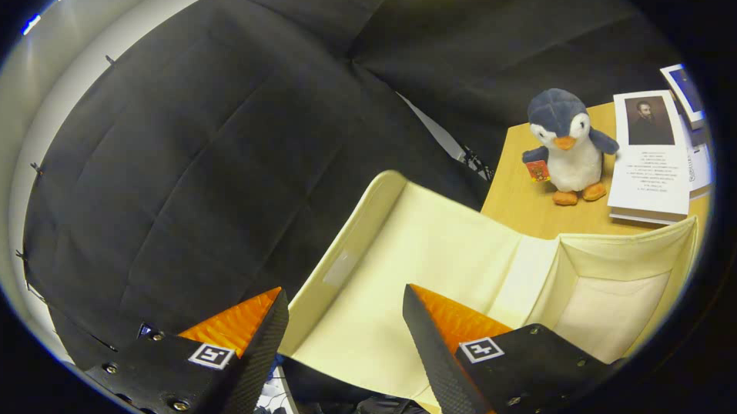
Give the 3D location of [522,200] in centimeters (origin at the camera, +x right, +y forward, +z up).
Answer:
(34.3, 48.8, 1.0)

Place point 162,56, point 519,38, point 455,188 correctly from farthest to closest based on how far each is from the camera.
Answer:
point 455,188
point 162,56
point 519,38

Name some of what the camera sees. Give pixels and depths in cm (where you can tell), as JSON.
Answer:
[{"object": "wooden tabletop", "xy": [520, 200], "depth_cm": 49.3}, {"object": "book", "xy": [651, 158]}, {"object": "plush penguin", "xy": [567, 146]}, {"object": "storage box", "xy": [621, 273]}]

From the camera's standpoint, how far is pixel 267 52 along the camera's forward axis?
64.8cm

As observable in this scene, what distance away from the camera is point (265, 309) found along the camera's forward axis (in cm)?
11.2

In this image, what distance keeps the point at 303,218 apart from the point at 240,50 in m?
0.690

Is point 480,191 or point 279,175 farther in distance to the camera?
point 480,191

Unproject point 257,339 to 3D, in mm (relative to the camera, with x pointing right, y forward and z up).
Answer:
(-44, 84, -64)

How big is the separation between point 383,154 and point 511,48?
56.0 cm

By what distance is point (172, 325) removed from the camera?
0.564 m

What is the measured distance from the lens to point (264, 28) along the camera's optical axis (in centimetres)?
61.5

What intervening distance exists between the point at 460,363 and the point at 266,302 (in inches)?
3.98

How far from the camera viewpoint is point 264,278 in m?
0.703

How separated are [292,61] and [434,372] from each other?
2.992 feet

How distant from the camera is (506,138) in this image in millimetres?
659

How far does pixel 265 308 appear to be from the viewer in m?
0.113

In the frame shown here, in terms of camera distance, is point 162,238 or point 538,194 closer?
point 538,194

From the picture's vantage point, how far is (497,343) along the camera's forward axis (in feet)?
0.235
